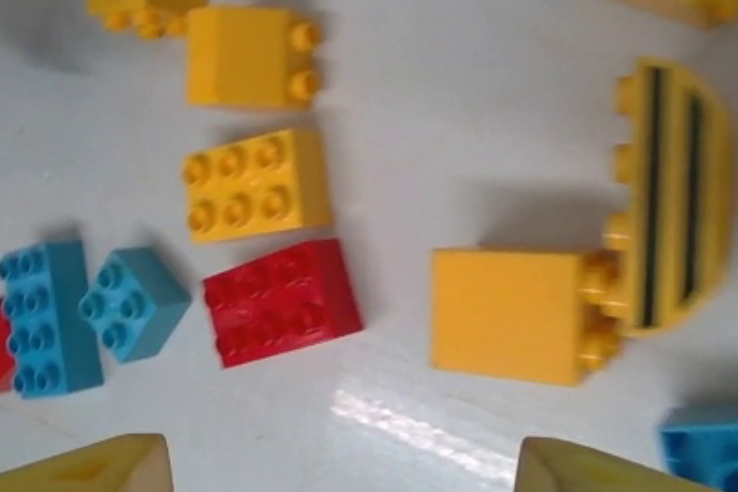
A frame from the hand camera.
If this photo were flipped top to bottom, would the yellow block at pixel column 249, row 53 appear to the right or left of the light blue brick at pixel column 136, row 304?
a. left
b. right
b
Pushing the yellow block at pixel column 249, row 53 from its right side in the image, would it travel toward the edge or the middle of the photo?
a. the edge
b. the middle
a
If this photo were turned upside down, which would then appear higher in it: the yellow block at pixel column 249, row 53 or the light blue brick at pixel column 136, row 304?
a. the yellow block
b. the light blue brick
b
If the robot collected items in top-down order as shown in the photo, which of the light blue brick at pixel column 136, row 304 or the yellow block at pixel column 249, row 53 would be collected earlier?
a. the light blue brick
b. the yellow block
b
